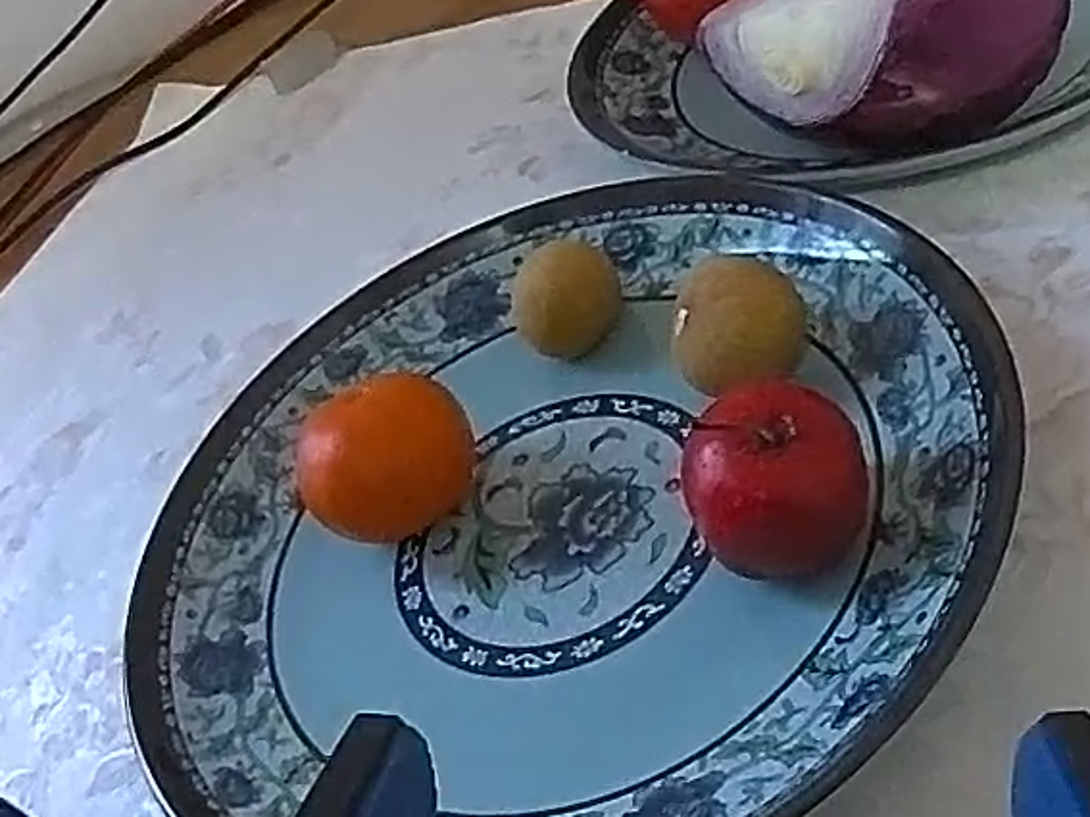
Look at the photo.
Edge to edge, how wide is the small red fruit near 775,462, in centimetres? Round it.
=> 3 cm.
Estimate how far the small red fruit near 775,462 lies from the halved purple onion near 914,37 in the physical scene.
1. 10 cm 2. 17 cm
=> 1
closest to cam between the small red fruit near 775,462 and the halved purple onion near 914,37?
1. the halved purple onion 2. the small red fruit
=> 2
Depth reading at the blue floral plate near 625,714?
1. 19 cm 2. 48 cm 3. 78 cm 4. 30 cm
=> 1
